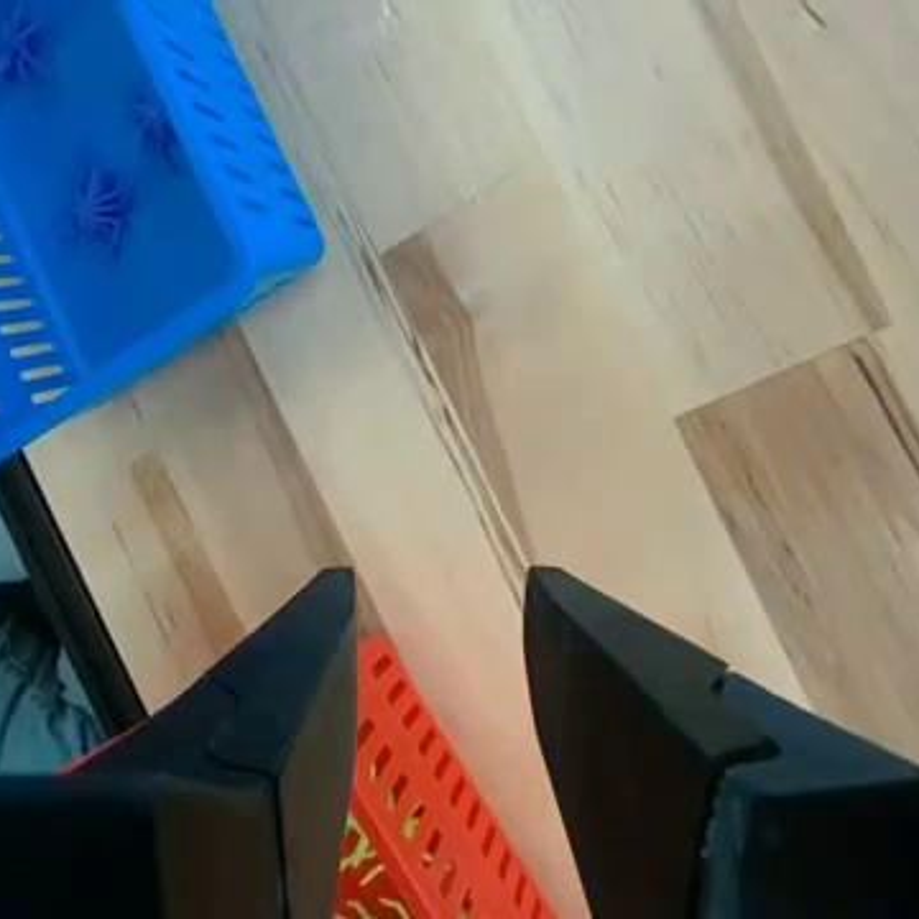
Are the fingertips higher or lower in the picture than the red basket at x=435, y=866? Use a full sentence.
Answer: The fingertips are higher in the picture.
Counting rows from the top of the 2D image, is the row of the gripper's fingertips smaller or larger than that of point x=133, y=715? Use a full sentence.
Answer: The row number is smaller for the gripper's fingertips.
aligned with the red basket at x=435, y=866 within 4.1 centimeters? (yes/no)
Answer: no
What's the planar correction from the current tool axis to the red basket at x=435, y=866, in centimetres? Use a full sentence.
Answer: The alignment correction needed for the red basket at x=435, y=866 in the tool frame is 0.3 centimeters right and 8.8 centimeters down.
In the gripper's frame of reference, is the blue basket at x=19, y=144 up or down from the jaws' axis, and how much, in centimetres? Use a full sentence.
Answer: The up/down move of the end effector in its own frame that lines it up with the blue basket at x=19, y=144 is 5.7 centimeters up.
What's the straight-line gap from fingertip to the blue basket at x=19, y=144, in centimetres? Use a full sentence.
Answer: The Euclidean distance from the gripper fingertips to the blue basket at x=19, y=144 is 20.3 centimeters.
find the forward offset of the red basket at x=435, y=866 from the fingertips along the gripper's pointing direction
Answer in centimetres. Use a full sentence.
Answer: Along where the gripper points, the separation between its tips and the red basket at x=435, y=866 is 3.9 centimeters.
